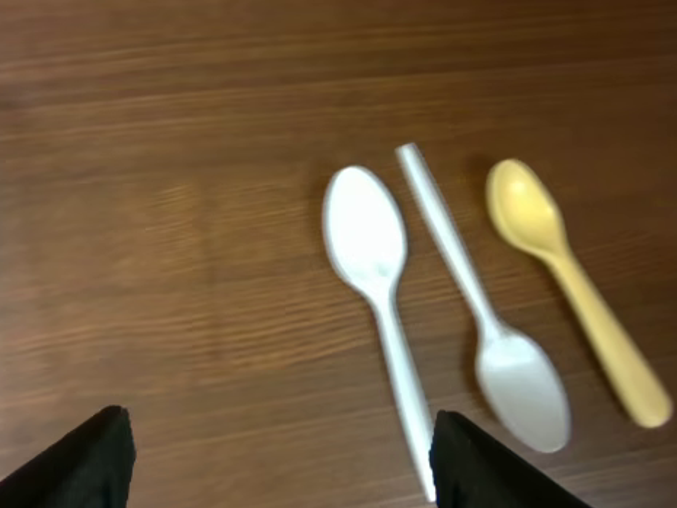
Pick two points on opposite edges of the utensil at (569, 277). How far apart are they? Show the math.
True size ≈ 15.6 cm
Edges: (493, 169), (668, 418)
Size in the image = √((668 − 493)² + (418 − 169)²) = 304 px
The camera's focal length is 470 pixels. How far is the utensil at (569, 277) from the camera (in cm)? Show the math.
Distance = focal length × true size / size in the image = 470 × 15.6 / 304 = 24.1 cm
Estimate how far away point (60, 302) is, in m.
0.221
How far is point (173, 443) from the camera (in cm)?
21.9
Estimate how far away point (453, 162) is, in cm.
25.4
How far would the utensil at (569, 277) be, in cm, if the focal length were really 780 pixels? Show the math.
Distance = focal length × true size / size in the image = 780 × 15.6 / 304 = 40.0 cm
